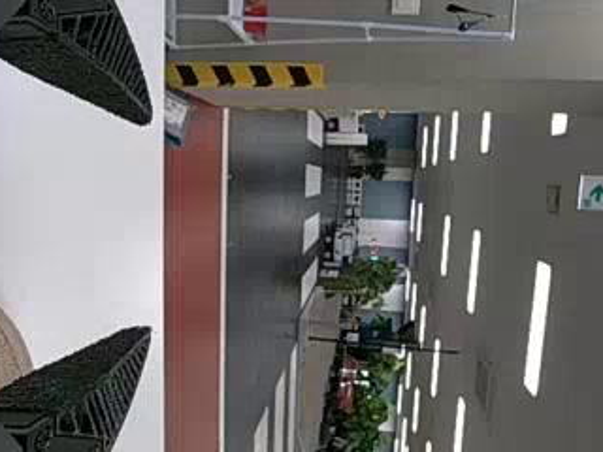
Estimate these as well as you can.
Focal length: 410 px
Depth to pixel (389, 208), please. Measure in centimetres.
About 1103.2 centimetres.

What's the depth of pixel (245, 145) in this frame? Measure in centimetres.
About 353.9 centimetres.

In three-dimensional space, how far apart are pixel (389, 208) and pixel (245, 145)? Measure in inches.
About 315.9 inches.

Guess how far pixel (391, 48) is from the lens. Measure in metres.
About 1.820 metres.

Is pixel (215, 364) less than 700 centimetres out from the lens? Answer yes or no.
Yes.

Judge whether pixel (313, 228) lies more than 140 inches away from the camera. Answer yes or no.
Yes.

